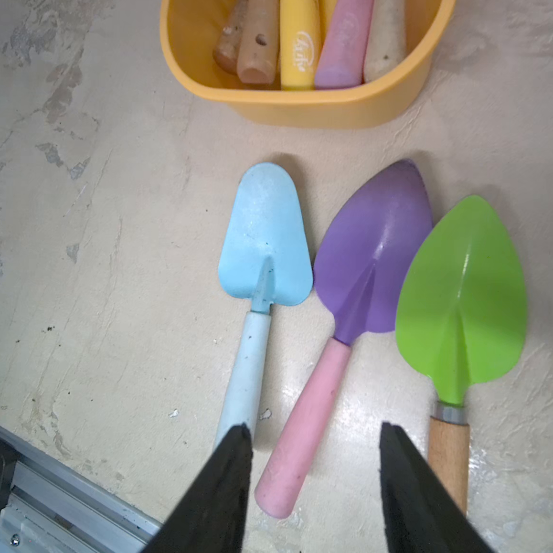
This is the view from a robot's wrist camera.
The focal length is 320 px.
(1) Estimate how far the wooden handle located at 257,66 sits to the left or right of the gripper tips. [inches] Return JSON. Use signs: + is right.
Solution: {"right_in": -1.4}
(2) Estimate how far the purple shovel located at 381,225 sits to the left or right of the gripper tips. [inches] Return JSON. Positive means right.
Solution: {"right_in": 1.7}
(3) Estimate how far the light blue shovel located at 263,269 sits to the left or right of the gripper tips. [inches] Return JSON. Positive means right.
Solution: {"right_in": -1.5}
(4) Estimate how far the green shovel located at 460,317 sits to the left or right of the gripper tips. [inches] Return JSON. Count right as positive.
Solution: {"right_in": 3.5}
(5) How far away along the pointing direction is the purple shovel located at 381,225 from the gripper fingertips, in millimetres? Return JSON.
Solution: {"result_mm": 135}
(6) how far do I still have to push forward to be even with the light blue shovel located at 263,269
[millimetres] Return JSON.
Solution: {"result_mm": 148}
